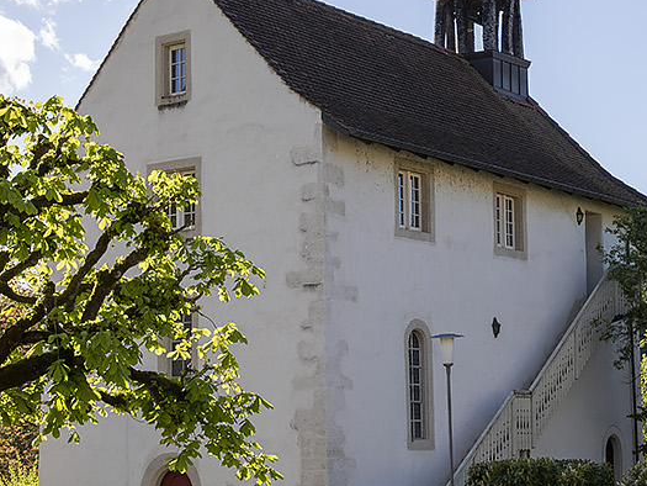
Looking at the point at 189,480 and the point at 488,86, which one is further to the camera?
the point at 488,86

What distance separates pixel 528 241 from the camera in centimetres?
2761

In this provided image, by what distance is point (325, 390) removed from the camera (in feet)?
70.1

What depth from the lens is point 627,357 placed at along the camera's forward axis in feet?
94.4

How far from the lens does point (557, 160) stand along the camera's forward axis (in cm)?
3019

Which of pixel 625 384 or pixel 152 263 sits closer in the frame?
pixel 152 263

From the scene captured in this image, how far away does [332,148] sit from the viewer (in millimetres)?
22300

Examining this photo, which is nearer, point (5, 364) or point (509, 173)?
point (5, 364)

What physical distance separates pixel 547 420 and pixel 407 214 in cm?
563

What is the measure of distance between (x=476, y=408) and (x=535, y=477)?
2.97 metres

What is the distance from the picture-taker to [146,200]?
16.4 metres

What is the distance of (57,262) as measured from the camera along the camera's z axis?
17423 mm

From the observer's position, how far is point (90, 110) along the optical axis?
989 inches

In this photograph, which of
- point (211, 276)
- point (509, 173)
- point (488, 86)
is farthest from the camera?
point (488, 86)

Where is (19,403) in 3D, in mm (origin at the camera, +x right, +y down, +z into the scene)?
(-3854, 2041, 16501)

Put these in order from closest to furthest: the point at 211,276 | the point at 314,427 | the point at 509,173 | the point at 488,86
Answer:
the point at 211,276 < the point at 314,427 < the point at 509,173 < the point at 488,86

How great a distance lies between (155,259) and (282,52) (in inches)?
329

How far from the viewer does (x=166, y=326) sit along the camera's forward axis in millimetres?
15483

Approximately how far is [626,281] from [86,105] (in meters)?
12.2

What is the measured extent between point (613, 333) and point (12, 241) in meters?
16.4

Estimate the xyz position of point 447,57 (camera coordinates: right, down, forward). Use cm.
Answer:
(309, -459, 3158)

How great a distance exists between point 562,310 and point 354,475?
862cm

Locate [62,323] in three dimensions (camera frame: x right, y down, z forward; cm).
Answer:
(-312, 96, 1552)
